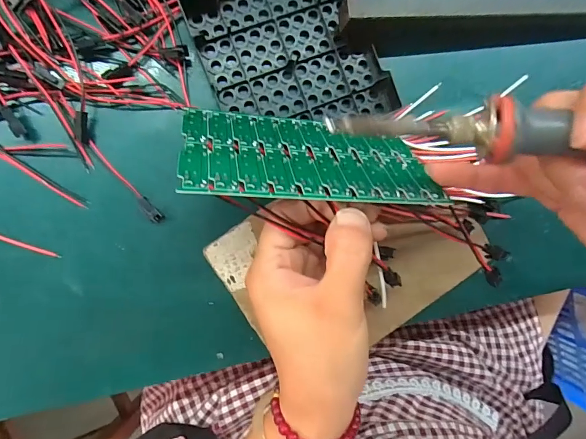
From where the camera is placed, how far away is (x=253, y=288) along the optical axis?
20.6 cm

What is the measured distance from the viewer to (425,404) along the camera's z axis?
1.142ft

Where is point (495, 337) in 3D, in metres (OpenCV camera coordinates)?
(0.225, 0.132, 0.436)

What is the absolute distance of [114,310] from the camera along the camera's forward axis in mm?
262

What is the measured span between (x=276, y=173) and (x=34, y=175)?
16.5 centimetres

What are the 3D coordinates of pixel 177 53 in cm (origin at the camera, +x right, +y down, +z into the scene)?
(-7.3, -10.5, 24.8)

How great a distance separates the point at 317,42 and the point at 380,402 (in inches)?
11.67

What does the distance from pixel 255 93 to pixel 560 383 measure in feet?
3.284

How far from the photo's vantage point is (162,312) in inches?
10.46

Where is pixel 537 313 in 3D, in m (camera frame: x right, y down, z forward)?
(0.283, 0.108, 0.452)

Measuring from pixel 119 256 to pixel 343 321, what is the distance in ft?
0.519

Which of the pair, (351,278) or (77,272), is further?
(77,272)

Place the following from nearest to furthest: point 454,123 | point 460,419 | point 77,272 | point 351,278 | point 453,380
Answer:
point 454,123 < point 351,278 < point 77,272 < point 460,419 < point 453,380

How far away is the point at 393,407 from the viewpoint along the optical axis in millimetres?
335

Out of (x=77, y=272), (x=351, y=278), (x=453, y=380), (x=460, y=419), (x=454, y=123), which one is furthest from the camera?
(x=453, y=380)

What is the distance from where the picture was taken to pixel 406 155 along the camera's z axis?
241 millimetres

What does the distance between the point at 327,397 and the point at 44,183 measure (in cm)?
21.6

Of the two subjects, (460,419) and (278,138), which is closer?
(278,138)

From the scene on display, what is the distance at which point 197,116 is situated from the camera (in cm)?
23.3

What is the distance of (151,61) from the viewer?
0.262 meters

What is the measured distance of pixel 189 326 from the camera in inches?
10.56

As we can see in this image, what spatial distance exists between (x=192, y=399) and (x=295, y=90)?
1.020ft
